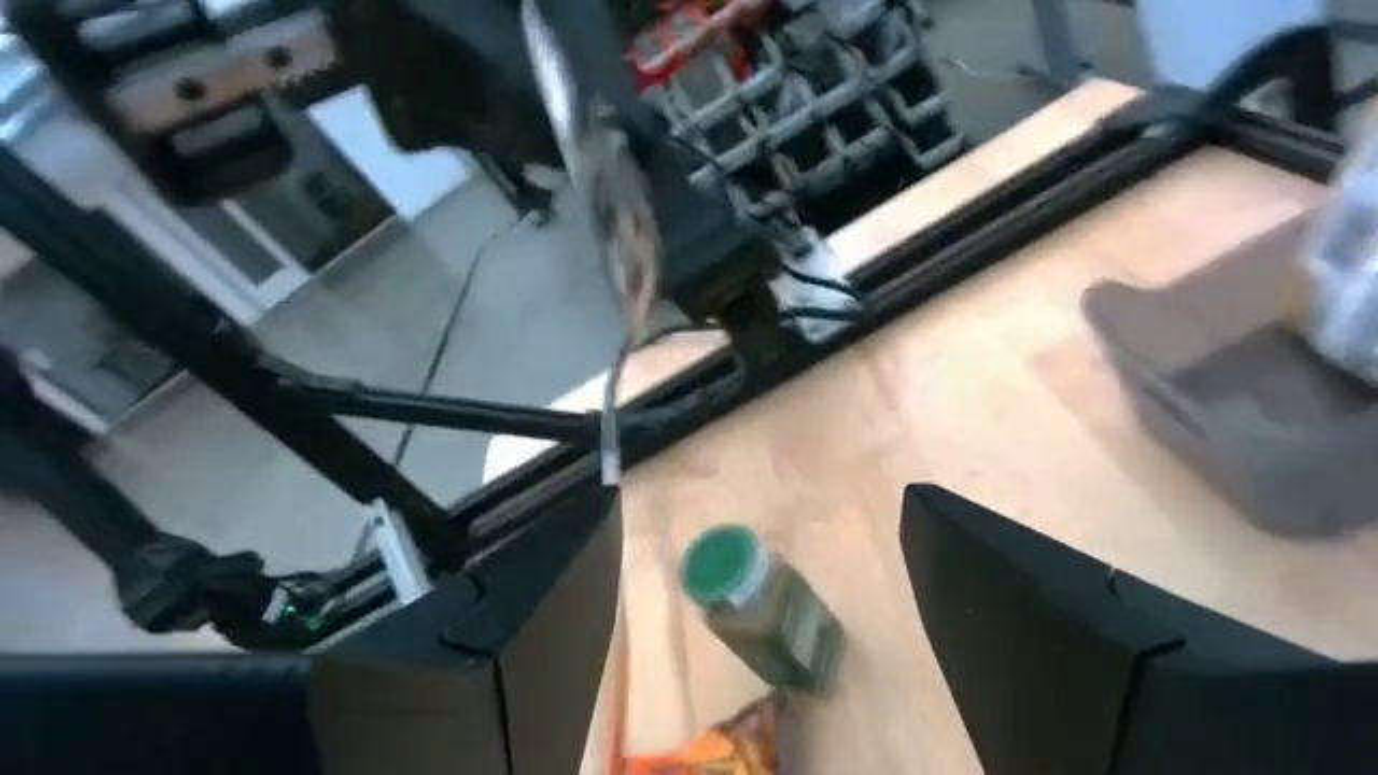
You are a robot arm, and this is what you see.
**Question:** Suppose the image is a map with north at the bottom. Is the orange ramen packet @ x=743, y=739 north of the green lid?
1) yes
2) no
**Answer:** 1

**Question:** If a waterline drawn on the image rose steadily from its bottom edge, which of the green lid or the orange ramen packet @ x=743, y=739 would it reach first?
1) the green lid
2) the orange ramen packet
**Answer:** 2

